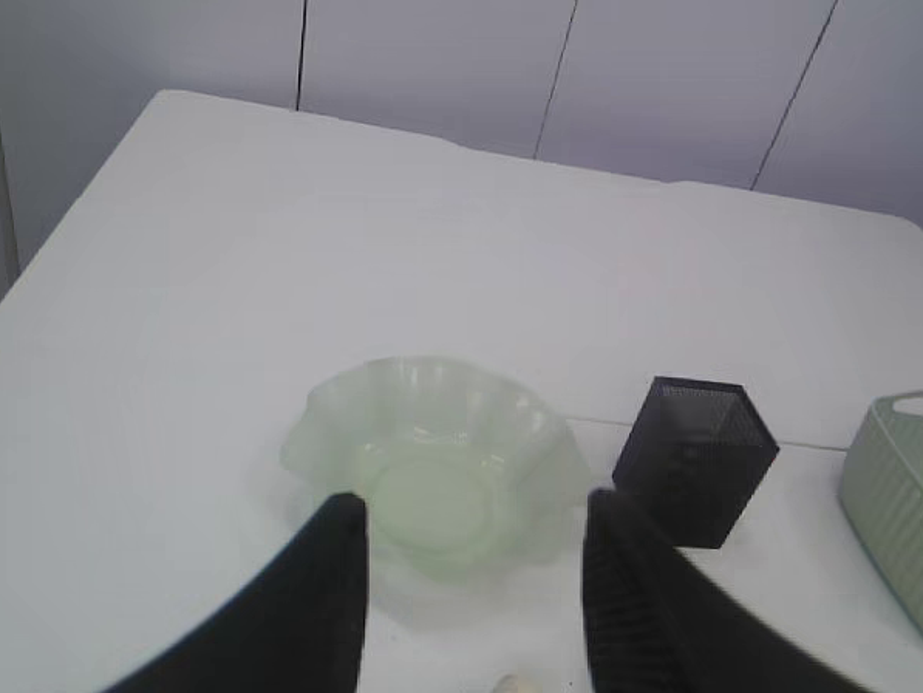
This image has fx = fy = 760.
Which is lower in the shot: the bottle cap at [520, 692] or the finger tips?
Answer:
The bottle cap at [520, 692].
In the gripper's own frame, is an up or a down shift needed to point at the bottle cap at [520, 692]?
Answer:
Down.
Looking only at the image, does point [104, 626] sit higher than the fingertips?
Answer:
No.
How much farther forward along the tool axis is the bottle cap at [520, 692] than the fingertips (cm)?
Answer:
22.6 cm.
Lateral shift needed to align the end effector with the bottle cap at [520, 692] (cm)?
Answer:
Right by 2.8 cm.
